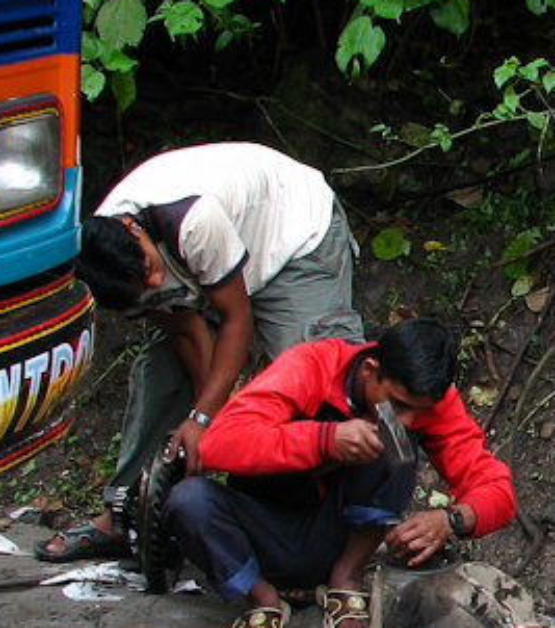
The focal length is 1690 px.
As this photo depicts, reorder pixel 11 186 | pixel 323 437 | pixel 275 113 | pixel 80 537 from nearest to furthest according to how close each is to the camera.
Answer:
pixel 11 186 < pixel 323 437 < pixel 80 537 < pixel 275 113

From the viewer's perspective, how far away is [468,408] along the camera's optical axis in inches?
226

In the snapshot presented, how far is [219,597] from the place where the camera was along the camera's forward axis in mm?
5018

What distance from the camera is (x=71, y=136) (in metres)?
3.87

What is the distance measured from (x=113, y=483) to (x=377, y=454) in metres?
1.51

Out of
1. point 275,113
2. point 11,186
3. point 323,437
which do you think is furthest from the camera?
point 275,113

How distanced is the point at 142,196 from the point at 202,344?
512 millimetres

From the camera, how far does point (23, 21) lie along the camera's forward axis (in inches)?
145

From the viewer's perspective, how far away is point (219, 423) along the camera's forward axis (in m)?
4.44

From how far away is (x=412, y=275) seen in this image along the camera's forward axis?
6.18m

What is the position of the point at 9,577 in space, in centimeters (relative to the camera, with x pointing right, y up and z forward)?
(-84, -82, 526)

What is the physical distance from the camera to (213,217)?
474 cm

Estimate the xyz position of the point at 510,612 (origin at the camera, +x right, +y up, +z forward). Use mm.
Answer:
(587, -753, 4270)

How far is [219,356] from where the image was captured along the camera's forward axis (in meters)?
4.89

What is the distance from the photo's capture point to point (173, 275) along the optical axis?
15.8ft

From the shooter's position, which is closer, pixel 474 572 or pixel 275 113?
pixel 474 572

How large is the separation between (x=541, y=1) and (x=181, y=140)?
1.89 metres

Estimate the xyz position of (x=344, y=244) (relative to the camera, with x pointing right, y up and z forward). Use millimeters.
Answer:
(205, 215, 5220)

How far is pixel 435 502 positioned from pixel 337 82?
191 centimetres

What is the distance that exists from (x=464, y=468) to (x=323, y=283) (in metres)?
0.88

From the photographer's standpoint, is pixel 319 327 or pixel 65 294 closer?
pixel 65 294

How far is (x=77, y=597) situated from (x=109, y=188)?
246 cm
